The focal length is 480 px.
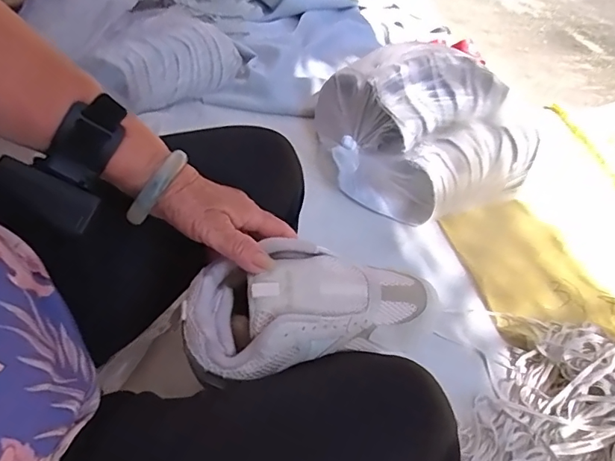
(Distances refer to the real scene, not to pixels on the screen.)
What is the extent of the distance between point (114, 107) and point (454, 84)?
30.72 inches

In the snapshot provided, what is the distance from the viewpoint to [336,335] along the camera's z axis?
0.395 meters

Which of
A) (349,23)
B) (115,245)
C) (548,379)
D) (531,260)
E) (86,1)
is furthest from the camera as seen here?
(349,23)

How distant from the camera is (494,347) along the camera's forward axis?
81.1cm

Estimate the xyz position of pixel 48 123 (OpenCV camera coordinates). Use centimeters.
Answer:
(-17.3, -7.2, 33.5)

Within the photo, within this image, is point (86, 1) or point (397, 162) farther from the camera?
point (86, 1)

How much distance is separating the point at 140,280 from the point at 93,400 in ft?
0.774

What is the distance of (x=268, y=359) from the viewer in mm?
358

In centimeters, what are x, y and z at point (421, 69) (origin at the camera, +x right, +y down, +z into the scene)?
(24.0, -34.1, 100.0)

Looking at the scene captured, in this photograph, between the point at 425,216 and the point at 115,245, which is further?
the point at 425,216

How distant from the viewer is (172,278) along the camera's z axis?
52.2 centimetres

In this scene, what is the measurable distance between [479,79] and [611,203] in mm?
436

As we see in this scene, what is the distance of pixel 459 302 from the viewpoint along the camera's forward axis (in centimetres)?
86.1

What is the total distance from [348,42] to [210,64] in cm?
47.2

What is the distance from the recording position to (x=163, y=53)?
1.134m

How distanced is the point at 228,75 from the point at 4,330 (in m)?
1.062

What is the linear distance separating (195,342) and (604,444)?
630 mm

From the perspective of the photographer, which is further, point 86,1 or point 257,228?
point 86,1

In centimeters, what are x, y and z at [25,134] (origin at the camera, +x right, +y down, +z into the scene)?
(-19.0, -6.5, 33.9)

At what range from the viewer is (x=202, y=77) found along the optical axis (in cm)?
119.6

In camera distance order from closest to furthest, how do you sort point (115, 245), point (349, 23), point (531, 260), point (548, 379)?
point (115, 245) < point (548, 379) < point (531, 260) < point (349, 23)

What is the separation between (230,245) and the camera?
14.50 inches

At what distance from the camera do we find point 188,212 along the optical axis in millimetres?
362
